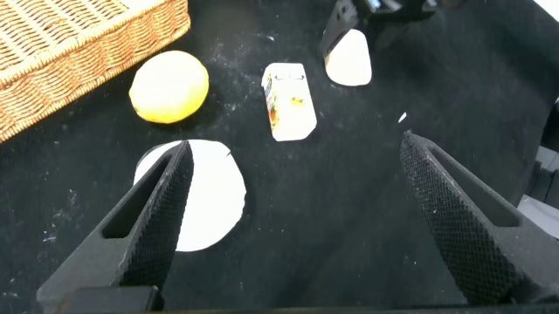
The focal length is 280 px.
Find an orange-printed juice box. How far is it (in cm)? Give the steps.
Location: (288, 99)
Opposite edges: (281, 63), (296, 140)
Apparent size = sqrt((296 - 281)**2 + (140 - 63)**2) = 78 px
Physical size ~ 8.9 cm
Depth = focal length * physical size / apparent size = 280 * 8.9 / 78 = 31.9 cm
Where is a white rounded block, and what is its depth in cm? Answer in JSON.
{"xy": [348, 60], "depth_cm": 38.2}
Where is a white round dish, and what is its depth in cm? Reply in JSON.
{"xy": [214, 196], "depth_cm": 26.4}
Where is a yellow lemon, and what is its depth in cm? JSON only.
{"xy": [169, 85], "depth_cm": 26.6}
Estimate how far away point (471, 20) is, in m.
0.503
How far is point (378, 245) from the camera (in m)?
0.315
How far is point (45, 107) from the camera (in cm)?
26.7
